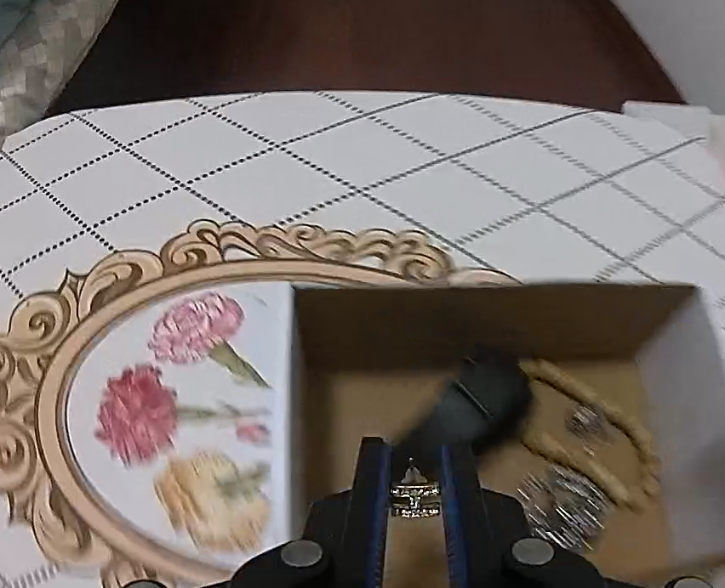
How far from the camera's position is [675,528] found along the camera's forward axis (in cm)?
19.4

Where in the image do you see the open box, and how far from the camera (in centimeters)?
[704, 419], 18.3 centimeters

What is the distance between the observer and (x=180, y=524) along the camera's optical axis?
201 millimetres

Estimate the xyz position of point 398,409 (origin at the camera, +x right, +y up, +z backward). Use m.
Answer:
(0.016, -0.052, -0.230)

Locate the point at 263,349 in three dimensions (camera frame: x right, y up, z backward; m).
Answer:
(-0.047, -0.026, -0.245)

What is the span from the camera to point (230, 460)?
0.712 ft

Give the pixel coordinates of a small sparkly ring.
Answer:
(417, 497)

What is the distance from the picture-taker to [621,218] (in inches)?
11.69

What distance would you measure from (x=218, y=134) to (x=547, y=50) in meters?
1.129

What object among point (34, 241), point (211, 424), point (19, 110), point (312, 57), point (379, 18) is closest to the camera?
point (211, 424)

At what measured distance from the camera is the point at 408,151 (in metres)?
0.314

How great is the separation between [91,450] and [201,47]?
1118 mm

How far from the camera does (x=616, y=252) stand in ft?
0.929

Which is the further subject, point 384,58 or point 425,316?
point 384,58

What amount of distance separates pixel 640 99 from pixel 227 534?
1300 millimetres

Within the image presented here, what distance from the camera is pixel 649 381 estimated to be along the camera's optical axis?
0.229 metres

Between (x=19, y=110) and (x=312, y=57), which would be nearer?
(x=19, y=110)

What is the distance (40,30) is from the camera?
396 mm

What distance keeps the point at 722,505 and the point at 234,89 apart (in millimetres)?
1074
